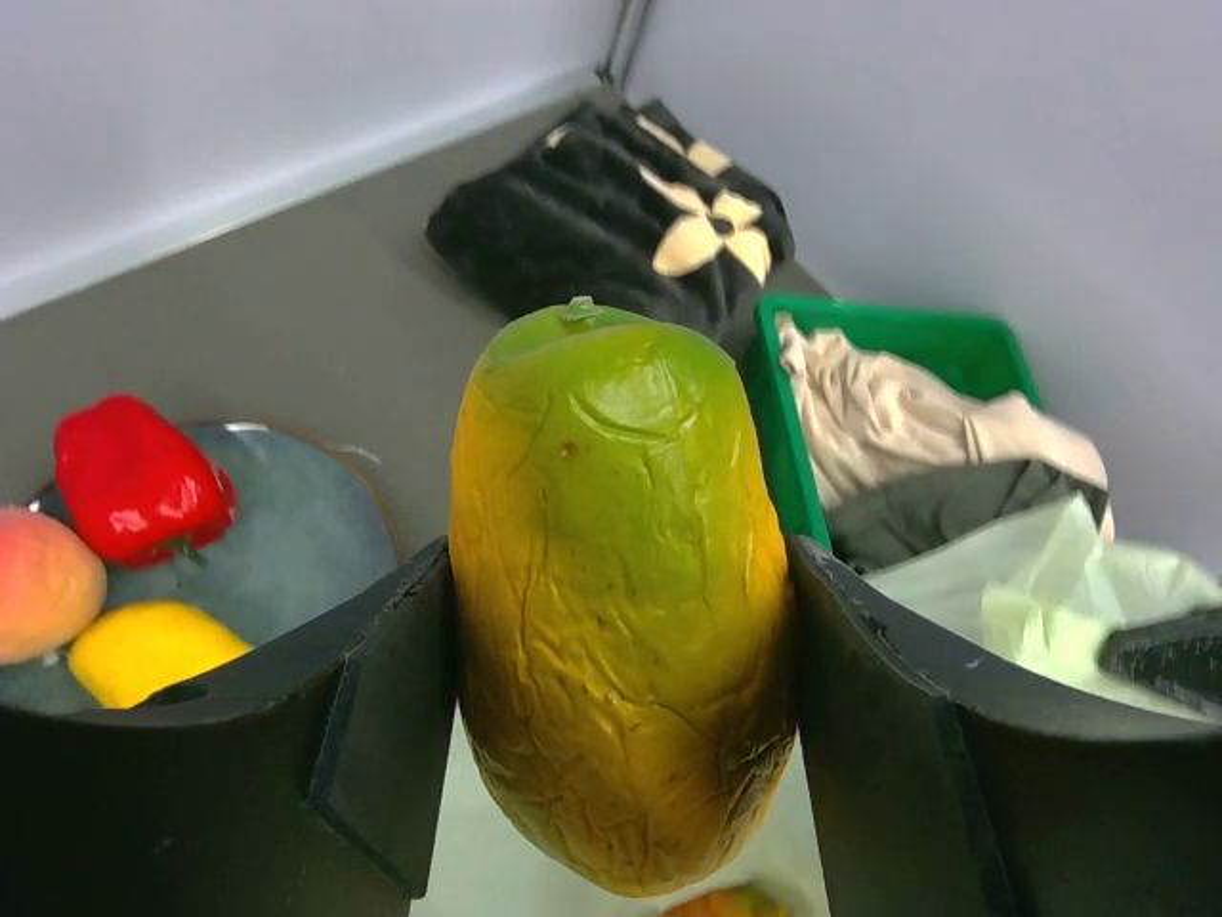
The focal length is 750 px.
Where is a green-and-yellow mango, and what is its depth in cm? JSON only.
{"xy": [613, 574], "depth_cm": 10.4}
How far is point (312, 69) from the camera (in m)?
0.535
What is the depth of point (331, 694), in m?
0.079
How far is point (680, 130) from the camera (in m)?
0.683
